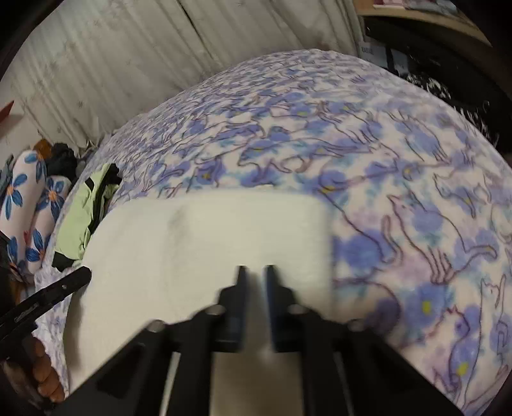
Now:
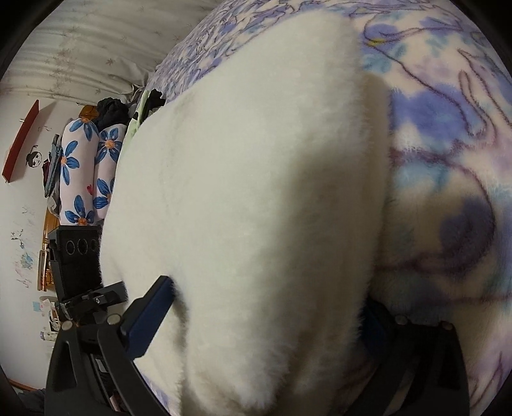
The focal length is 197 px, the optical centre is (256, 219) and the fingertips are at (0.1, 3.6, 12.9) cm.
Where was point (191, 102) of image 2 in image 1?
[183, 219]
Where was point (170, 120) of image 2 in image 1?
[167, 234]
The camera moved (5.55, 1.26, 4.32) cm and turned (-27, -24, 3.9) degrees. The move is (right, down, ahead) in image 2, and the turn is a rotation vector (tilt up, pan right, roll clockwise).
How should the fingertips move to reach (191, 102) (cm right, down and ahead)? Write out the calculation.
Same point in image 1: (183, 219)
Lens distortion: too large to triangulate
Estimated depth ≈ 12.4 cm
Right of the camera ≈ -5.0 cm
Down from the camera ≈ -8.9 cm
From the fingertips = (right, down, depth) − fingertips = (-5.0, -8.9, 12.4) − (0.1, 3.6, 12.9) = (-5.1, -12.5, -0.5) cm
Between the fingers? no
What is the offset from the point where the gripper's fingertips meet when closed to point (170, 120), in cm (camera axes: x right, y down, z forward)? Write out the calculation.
Same point in image 1: (167, 234)
Lens distortion: too large to triangulate
Estimated depth ≈ 12.9 cm
Right of the camera ≈ -6.8 cm
Down from the camera ≈ -7.8 cm
From the fingertips = (right, down, depth) − fingertips = (-6.8, -7.8, 12.9) − (0.1, 3.6, 12.9) = (-6.9, -11.4, 0.0) cm
Between the fingers? no
